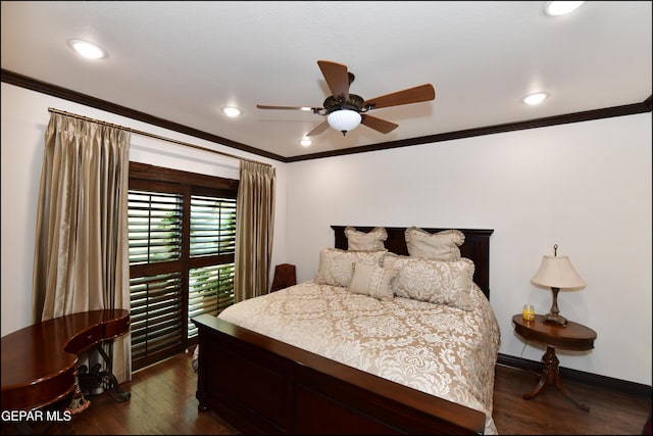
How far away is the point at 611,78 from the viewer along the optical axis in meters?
1.67

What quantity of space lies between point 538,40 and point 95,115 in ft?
10.5

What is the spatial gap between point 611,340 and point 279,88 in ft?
7.63

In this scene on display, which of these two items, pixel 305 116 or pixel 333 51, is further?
pixel 305 116

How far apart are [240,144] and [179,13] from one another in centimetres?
229

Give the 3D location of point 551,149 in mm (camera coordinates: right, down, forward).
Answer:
(1704, -518, 2105)

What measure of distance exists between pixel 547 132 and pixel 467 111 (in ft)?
2.09

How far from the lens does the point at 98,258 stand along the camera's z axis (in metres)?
2.21

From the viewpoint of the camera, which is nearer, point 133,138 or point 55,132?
point 55,132

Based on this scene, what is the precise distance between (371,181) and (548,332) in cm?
230

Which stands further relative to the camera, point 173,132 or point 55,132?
point 173,132

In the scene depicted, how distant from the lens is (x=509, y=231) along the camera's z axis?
8.97 feet

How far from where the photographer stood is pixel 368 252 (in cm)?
310

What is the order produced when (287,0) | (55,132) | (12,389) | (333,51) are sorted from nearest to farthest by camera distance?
(12,389)
(287,0)
(333,51)
(55,132)

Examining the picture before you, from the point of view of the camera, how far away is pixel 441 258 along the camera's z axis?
282 cm

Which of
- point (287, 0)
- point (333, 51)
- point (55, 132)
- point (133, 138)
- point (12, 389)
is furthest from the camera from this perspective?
point (133, 138)

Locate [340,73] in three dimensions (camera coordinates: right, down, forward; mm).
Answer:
(71, -744, 1427)

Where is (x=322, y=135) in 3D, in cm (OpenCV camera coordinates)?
(-4, -97, 327)

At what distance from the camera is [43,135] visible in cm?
174

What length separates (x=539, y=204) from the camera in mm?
2459

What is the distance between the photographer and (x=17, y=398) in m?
0.79

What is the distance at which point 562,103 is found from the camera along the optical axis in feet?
6.75

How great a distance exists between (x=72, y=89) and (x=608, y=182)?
342 centimetres
